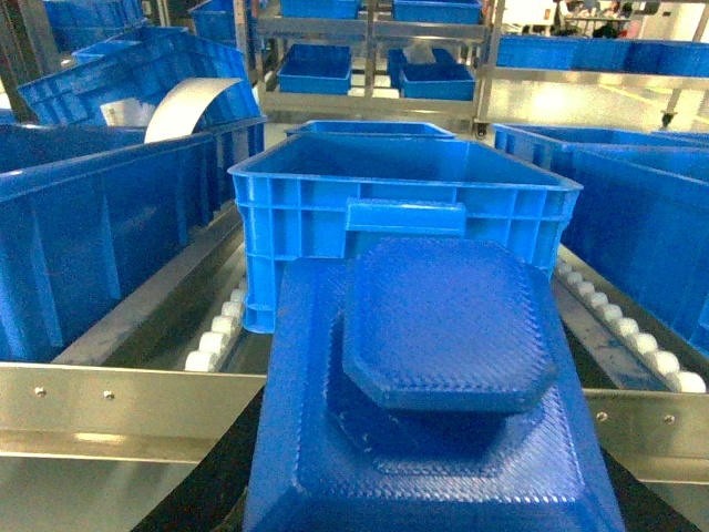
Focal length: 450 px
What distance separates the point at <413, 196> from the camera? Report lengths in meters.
0.390 metres.
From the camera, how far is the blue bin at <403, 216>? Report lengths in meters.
0.385 metres.
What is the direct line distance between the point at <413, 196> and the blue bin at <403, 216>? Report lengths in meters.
0.021 metres.
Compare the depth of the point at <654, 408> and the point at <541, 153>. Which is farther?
The point at <541, 153>.
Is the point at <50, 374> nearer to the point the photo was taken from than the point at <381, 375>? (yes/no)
No.
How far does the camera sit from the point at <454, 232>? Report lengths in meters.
0.389 metres.
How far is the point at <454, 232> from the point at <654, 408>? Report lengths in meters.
0.222 metres.
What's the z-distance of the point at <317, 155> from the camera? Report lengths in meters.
0.788 metres.
